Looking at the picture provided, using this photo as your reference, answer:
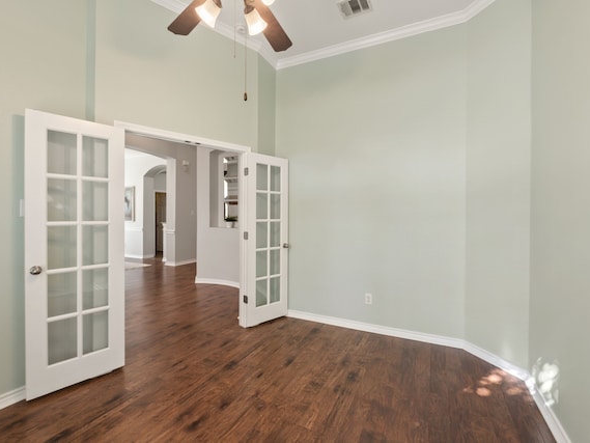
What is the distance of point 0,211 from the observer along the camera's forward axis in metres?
2.05

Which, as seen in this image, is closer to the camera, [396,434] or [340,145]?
[396,434]

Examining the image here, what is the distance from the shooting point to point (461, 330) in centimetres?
285

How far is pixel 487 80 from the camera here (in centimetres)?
259

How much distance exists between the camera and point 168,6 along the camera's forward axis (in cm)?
277

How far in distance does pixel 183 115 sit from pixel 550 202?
11.0 feet

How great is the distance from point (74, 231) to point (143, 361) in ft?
4.46

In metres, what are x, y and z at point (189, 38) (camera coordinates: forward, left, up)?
(2.93, 1.12, 1.93)

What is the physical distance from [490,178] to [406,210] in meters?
0.85

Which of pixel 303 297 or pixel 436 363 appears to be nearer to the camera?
pixel 436 363

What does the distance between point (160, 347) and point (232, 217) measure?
128 inches

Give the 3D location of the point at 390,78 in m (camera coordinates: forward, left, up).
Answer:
(3.17, -1.13, 1.68)

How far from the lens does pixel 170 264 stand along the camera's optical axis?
7677mm

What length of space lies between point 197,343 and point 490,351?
9.85 feet

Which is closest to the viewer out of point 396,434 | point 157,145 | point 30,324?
point 396,434

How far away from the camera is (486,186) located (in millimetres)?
2591

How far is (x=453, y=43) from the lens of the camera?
2.85 meters

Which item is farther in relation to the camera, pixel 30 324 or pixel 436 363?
pixel 436 363

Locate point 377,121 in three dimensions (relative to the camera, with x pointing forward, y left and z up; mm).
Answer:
(3242, -1002, 1197)

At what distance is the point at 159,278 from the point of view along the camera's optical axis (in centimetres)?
616

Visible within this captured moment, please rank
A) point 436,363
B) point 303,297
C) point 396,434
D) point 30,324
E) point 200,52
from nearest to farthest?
point 396,434 → point 30,324 → point 436,363 → point 200,52 → point 303,297

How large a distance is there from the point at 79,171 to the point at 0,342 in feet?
4.44

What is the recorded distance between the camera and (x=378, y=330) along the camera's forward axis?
3.25 m
